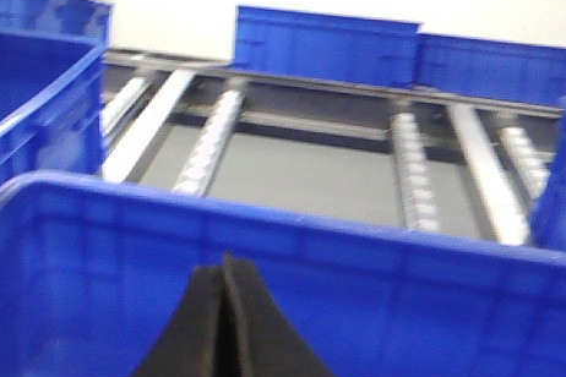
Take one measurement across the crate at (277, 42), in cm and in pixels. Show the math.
Physical size ≈ 37.3 cm
Edge pixels: (235, 38), (414, 56)
Apparent size = √((414 − 235)² + (56 − 38)²) = 180 px
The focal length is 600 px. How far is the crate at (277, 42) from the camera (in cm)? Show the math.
Distance from the camera = focal length × physical size ÷ apparent size = 600 × 37.3 ÷ 180 = 124.3 cm
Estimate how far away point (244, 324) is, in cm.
8.9
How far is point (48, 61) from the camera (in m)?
0.73
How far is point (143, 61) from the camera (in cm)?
104.5
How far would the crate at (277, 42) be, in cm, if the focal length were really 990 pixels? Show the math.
Distance from the camera = focal length × physical size ÷ apparent size = 990 × 37.3 ÷ 180 = 205.2 cm
